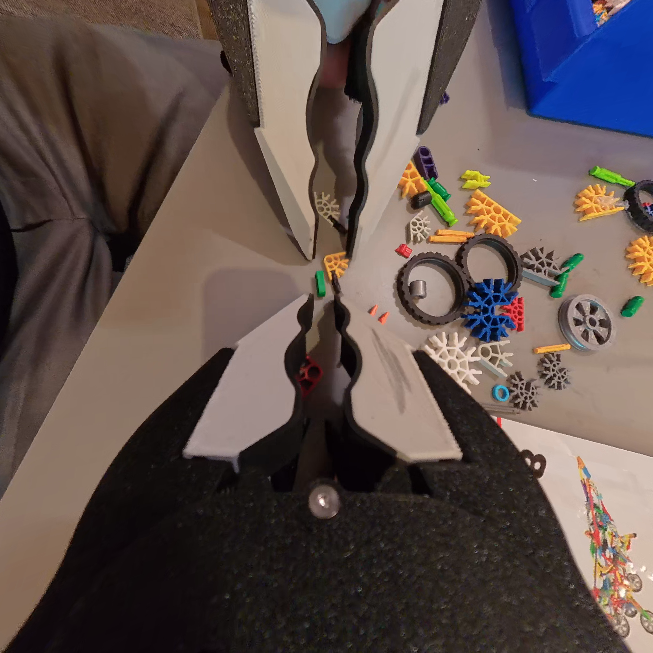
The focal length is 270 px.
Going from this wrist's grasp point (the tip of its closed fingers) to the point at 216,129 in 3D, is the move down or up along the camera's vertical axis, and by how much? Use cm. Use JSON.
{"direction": "up", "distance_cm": 10.2}

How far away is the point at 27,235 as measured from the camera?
0.22m

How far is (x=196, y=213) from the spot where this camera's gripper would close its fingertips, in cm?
8.6

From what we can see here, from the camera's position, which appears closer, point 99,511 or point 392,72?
point 99,511

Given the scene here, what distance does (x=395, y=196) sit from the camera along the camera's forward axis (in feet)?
0.58

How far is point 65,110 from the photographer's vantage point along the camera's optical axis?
24.0cm

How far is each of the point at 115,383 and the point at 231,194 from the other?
0.12 metres

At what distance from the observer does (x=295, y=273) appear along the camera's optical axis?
0.510ft

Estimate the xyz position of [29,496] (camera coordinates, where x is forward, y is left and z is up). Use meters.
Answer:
(0.115, 0.124, -0.071)

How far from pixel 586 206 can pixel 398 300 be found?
167 mm

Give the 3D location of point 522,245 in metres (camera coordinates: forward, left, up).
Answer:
(0.189, -0.135, 0.056)

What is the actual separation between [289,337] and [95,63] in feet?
1.16

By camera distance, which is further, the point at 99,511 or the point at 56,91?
the point at 56,91

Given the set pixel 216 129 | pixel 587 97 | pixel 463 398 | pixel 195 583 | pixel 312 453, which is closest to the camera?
pixel 195 583

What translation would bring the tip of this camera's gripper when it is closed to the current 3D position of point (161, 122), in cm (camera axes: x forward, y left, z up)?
(13.1, 17.2, 19.6)

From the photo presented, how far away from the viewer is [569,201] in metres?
0.20

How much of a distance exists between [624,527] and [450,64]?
25.4 cm

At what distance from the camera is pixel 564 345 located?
176mm

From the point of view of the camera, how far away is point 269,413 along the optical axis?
7.3 cm

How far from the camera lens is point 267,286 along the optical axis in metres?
0.15

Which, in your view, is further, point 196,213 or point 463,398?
point 196,213

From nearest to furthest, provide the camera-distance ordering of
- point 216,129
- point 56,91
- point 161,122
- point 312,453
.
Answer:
point 312,453 < point 216,129 < point 56,91 < point 161,122

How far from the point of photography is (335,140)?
0.580ft

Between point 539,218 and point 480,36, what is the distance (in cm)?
16.0

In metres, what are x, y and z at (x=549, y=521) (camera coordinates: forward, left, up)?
(0.052, -0.043, -0.037)

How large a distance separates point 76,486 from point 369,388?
13.6 cm

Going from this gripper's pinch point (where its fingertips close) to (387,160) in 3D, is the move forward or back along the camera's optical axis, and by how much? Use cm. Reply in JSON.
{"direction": "back", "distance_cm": 3.0}
